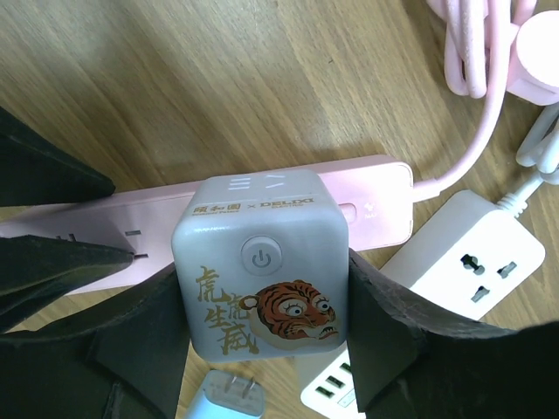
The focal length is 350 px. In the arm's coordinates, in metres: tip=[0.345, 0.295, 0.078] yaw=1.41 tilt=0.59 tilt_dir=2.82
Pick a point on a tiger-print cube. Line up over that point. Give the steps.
Tiger-print cube: at (259, 279)
Going straight down, the gripper lands at: (269, 256)
Gap right in the picture ≈ -0.006 m
Gap up in the picture ≈ 0.009 m, after correcting for the viewing angle (in raw pixels, the point is below the landing spot)
Picture right, in the arm's axes = (cos(yaw), sin(yaw)) = (cos(1.41), sin(1.41)) = (0.160, 0.987)
Picture up, in the arm's axes = (-sin(yaw), cos(yaw)) = (-0.987, 0.160)
Move = gap right × picture right + gap up × picture up = -0.006 × (0.160, 0.987) + 0.009 × (-0.987, 0.160) = (-0.010, -0.004) m
Target = tip + move = (0.345, 0.295) + (-0.010, -0.004) = (0.335, 0.291) m
Distance to move = √((-0.010)² + (-0.004)²) = 0.011 m
Lined up already (within 0.02 m)? 0.011 < 0.02, so yes
